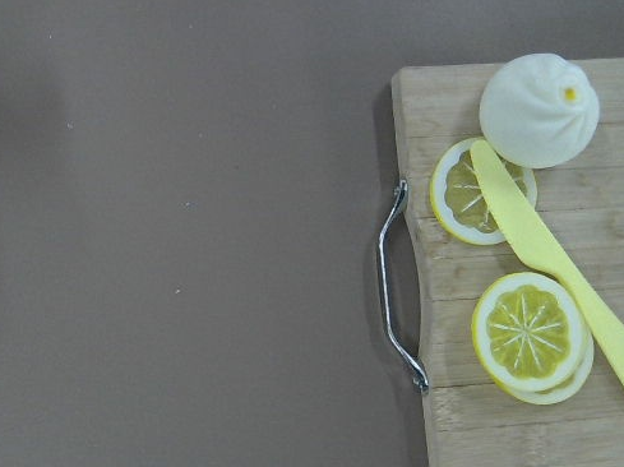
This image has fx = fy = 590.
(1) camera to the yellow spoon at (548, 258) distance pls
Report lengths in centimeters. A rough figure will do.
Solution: 31
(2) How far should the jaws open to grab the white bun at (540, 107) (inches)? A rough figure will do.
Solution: 2
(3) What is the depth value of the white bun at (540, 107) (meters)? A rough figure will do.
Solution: 0.29
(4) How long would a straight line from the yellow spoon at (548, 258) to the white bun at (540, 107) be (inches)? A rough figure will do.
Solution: 3
